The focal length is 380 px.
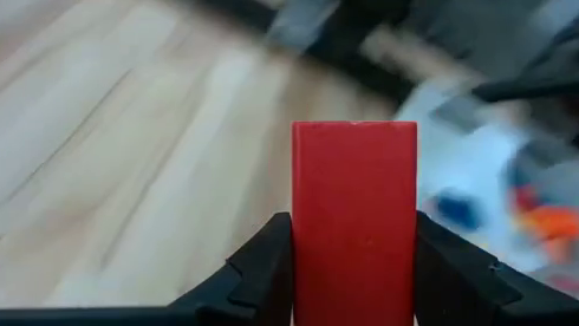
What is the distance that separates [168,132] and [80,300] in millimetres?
154

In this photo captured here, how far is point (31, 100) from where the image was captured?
1.031ft

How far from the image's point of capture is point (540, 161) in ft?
1.614

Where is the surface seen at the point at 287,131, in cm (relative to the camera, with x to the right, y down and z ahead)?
(-0.1, -3.3, 40.8)

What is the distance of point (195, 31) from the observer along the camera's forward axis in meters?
0.443

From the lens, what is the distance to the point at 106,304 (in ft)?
0.826

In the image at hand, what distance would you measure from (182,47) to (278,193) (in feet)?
0.640

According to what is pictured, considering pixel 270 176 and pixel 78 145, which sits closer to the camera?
pixel 78 145

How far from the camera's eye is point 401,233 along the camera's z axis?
9.1cm

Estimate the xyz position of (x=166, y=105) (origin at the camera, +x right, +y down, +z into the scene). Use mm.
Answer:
(-115, -53, 364)

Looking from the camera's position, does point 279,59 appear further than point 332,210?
Yes

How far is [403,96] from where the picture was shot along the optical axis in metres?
0.506

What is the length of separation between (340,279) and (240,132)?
0.300 m

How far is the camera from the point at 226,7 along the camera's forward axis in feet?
1.535

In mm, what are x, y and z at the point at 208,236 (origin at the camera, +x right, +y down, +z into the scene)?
(-63, 58, 305)

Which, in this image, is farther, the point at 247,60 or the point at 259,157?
the point at 247,60

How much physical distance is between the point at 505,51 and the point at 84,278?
3.459 meters

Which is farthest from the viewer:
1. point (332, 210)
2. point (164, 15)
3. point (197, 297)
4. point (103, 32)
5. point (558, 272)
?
point (164, 15)

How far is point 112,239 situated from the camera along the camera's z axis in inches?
10.89

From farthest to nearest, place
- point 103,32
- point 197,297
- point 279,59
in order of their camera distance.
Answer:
point 279,59 → point 103,32 → point 197,297

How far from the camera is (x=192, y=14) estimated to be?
45.8cm

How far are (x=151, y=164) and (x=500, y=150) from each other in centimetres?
37.7
